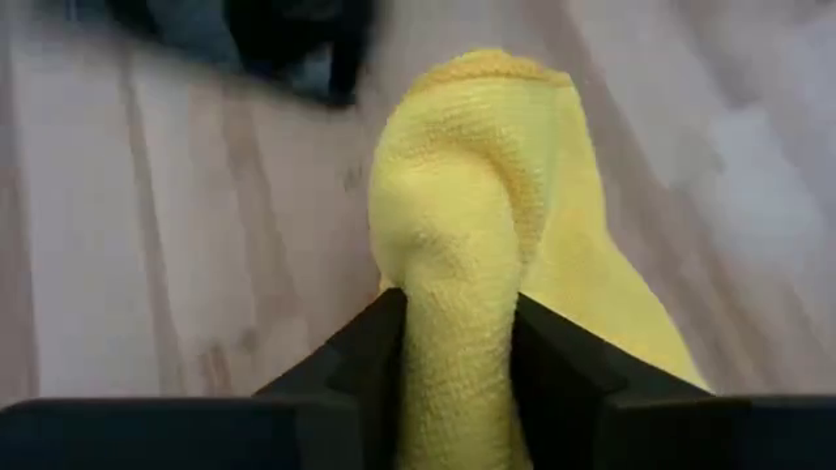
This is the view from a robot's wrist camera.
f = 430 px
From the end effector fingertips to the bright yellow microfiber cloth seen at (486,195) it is 1.2 inches.
